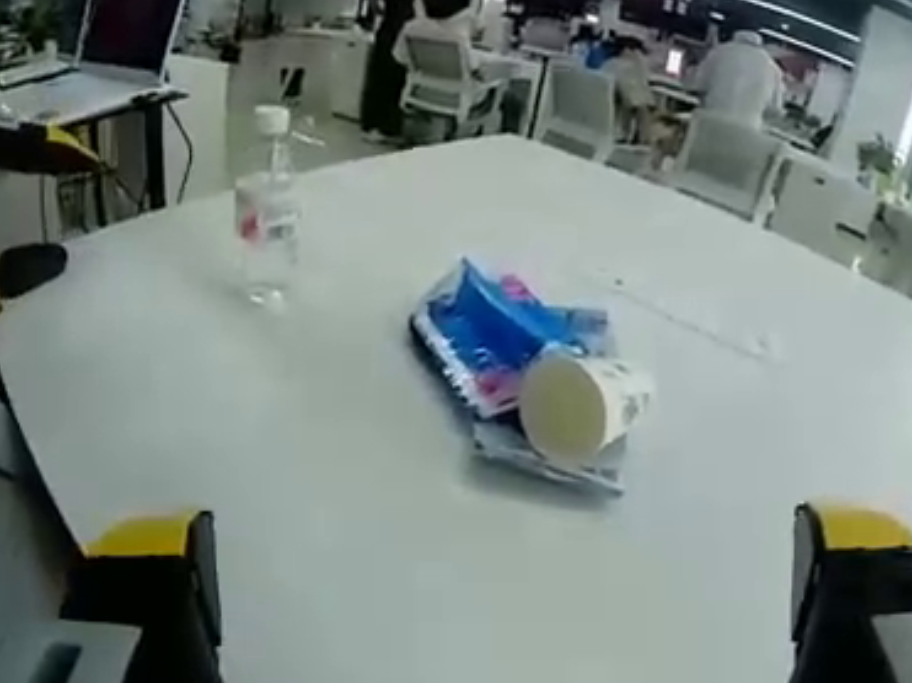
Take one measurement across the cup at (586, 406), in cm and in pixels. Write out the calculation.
Real span ≈ 7.2 cm
Edges: (539, 359), (617, 438)
Span in pixels = √((617 − 539)² + (438 − 359)²) = 111 px
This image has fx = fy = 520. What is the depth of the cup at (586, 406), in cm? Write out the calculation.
Distance = focal length × real span ÷ span in pixels = 520 × 7.2 ÷ 111 = 33.7 cm
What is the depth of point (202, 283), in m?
0.457
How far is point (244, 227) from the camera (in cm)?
40.7
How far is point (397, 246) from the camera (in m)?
0.608
